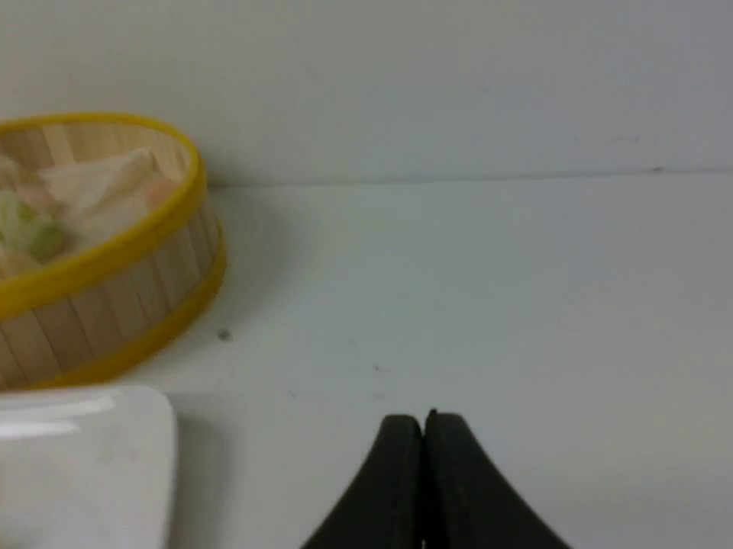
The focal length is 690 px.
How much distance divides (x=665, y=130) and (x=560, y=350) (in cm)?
26.0

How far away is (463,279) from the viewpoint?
458mm

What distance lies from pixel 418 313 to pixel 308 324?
0.226ft

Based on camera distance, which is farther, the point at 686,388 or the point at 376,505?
the point at 686,388

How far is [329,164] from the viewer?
0.592 meters

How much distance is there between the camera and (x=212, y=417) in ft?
1.220

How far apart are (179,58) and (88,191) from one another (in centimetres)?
12.4

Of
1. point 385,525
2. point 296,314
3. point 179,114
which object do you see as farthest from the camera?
point 179,114

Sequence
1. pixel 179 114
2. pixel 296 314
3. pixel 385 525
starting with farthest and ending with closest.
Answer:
pixel 179 114 > pixel 296 314 > pixel 385 525

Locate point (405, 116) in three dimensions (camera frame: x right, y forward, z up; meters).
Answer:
(0.032, 0.560, 0.128)

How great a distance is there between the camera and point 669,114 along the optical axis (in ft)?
1.768

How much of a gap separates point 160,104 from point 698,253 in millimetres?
425

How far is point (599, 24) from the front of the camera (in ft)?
1.655

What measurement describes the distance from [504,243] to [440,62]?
152 millimetres

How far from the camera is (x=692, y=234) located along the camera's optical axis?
0.479 m

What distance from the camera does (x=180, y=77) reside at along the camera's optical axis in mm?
560

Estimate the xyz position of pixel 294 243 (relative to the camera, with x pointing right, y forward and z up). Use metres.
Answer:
(-0.054, 0.523, 0.023)

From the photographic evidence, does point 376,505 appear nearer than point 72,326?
Yes

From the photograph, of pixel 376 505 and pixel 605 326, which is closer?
pixel 376 505

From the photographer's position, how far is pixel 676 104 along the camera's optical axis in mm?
533

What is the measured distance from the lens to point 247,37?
1.762 feet

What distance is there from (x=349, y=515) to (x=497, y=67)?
0.495 metres

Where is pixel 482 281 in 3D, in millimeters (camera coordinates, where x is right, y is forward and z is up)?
(77, 454, -5)
